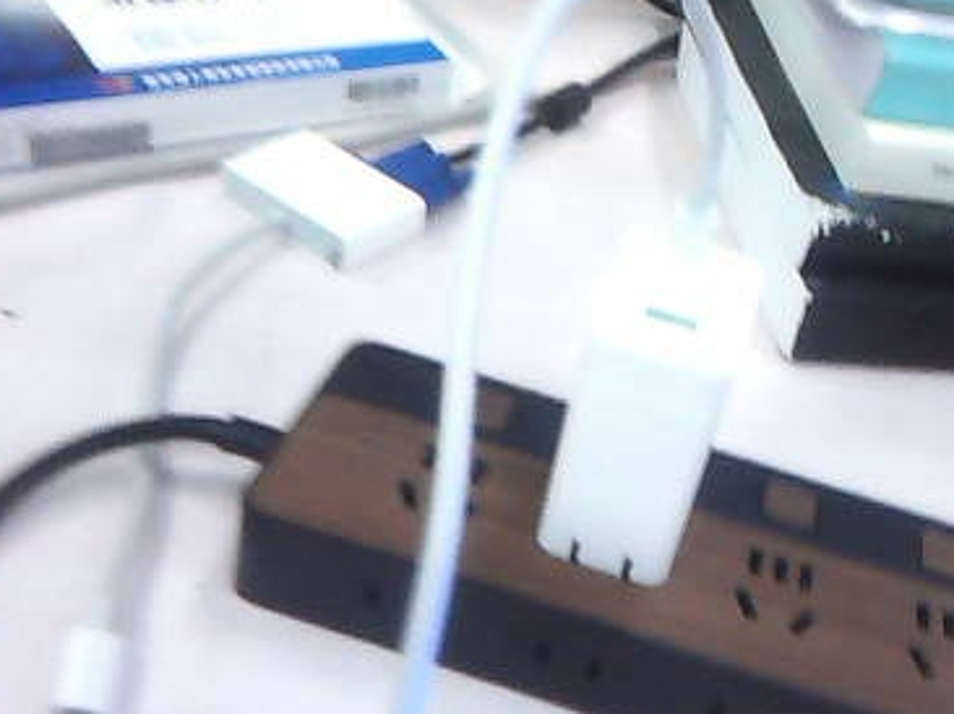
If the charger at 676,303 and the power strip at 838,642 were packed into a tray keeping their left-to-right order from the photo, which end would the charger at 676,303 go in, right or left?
Left
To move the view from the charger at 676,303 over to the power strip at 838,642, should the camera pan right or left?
Right
